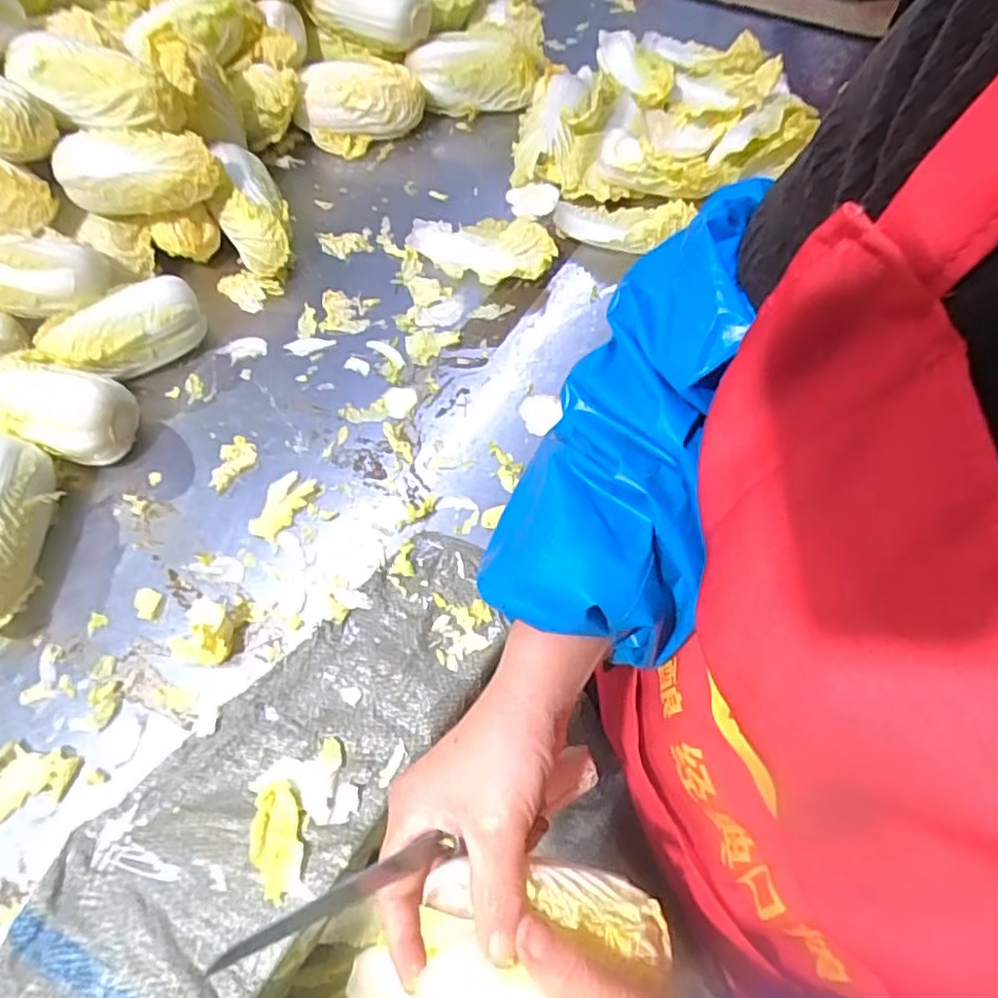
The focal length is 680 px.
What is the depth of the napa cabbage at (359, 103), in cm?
71.8
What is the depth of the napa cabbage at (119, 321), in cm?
59.1
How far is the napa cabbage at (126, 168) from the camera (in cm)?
59.2
